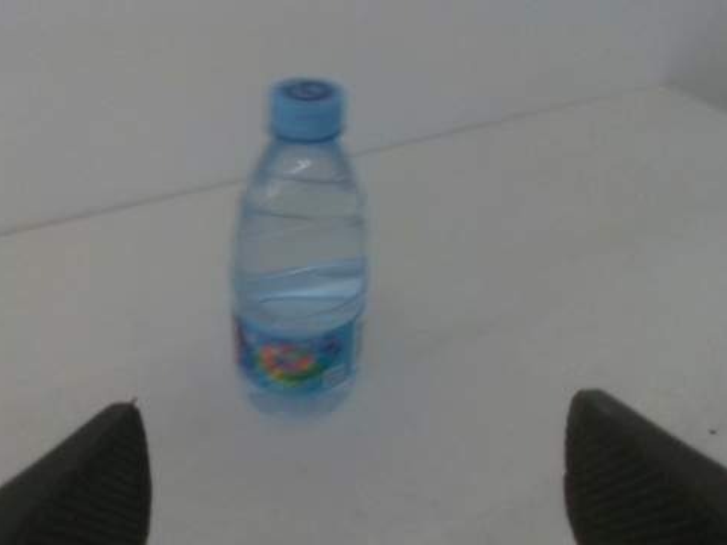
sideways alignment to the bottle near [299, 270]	0.7in to the left
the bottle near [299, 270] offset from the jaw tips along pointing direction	6.5in
